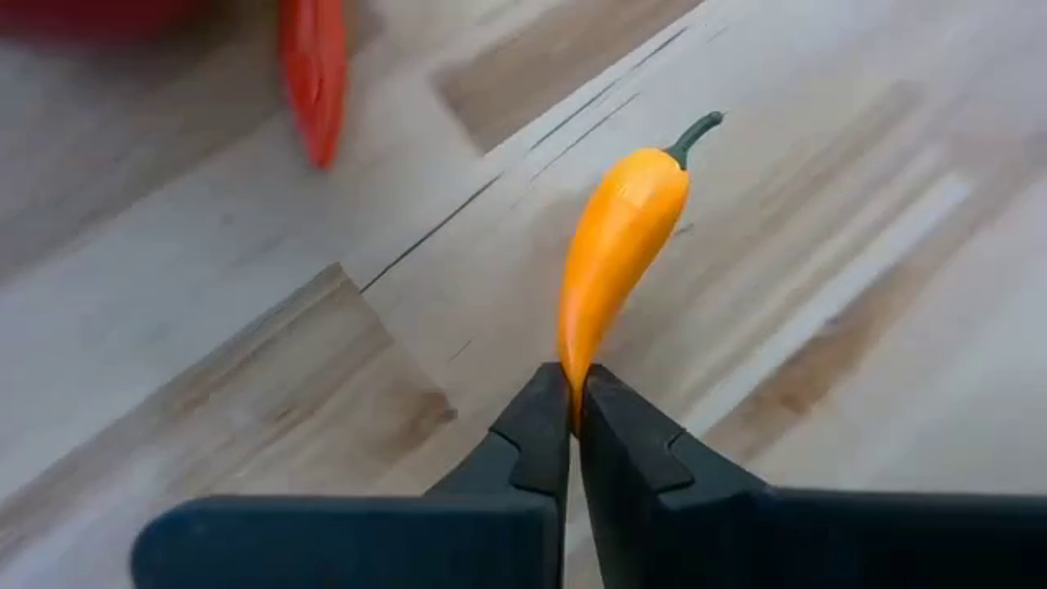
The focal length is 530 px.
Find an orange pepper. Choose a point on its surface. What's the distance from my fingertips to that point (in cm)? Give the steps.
Where the fingertips would meet: at (575, 391), depth ≈ 11.0 cm
Orange pepper: at (633, 206), depth ≈ 10.3 cm
Forward = object depth - fingertip depth = 10.3 - 11.0 = -0.7 cm
Right of the fingertips ≈ 1.1 cm
Down from the fingertips ≈ -3.7 cm
Distance = √(forward² + right² + down²) = √((-0.7)² + 1.1² + (-3.7)²) = 3.9 cm
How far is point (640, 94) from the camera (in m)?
0.131
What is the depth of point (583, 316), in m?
0.102
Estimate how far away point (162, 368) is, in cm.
10.8
